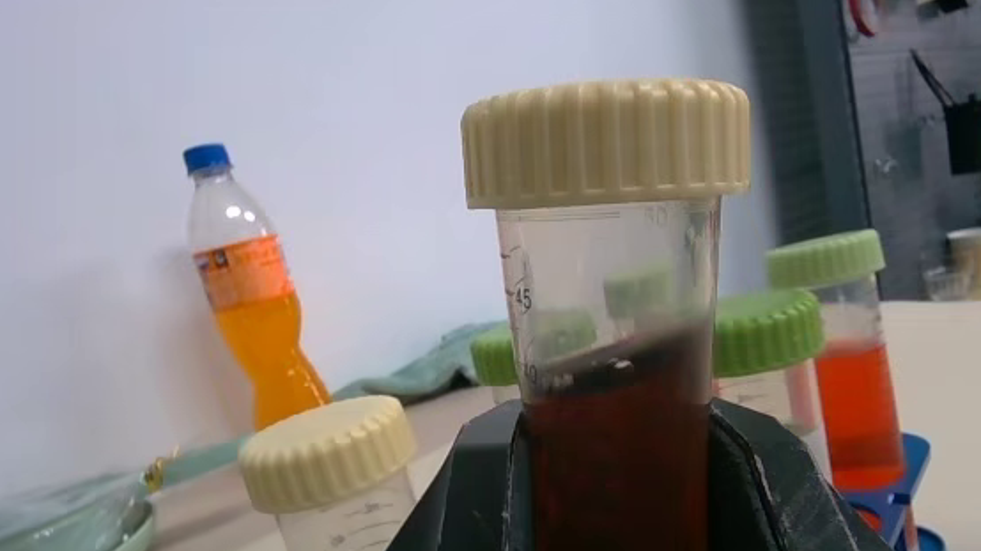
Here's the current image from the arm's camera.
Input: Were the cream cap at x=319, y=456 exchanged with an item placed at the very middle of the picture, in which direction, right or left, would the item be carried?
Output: Left
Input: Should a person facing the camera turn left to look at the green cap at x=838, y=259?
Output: Yes
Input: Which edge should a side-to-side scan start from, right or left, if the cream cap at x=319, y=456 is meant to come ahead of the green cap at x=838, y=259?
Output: Left
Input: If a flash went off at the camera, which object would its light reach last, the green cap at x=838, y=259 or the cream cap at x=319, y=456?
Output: The green cap
